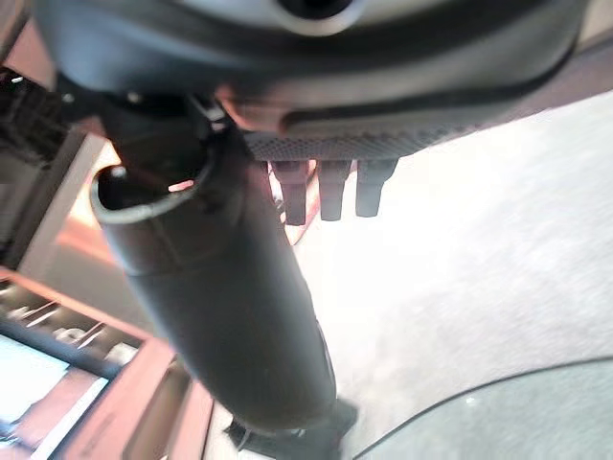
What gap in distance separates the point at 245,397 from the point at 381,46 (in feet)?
0.246

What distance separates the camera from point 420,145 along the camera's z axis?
64 millimetres

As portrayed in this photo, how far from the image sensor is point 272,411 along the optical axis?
0.071 meters

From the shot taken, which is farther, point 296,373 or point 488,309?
point 488,309

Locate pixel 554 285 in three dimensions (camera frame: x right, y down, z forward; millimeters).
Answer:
(463, 87, 536)

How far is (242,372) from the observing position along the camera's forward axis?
0.065 meters

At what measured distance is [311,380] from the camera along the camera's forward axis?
7.1 cm

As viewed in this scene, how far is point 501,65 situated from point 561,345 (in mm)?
619

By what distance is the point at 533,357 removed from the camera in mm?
503

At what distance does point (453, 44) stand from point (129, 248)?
0.198ft

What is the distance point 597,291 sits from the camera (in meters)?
0.463

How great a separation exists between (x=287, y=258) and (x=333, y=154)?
29 mm

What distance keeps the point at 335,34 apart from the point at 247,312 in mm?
50

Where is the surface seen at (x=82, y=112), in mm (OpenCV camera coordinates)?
(-37, -21, 47)

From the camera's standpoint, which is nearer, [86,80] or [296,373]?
[86,80]

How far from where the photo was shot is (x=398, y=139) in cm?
6.0

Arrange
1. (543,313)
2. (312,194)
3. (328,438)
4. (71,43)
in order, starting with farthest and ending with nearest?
(328,438) → (543,313) → (312,194) → (71,43)

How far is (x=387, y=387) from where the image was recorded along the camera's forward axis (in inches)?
31.56

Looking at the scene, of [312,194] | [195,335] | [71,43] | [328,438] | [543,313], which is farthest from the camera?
[328,438]

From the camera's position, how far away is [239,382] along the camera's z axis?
6.6 cm

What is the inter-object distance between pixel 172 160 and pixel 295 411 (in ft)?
0.212

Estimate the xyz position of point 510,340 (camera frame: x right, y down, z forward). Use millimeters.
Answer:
(398, 199, 559)
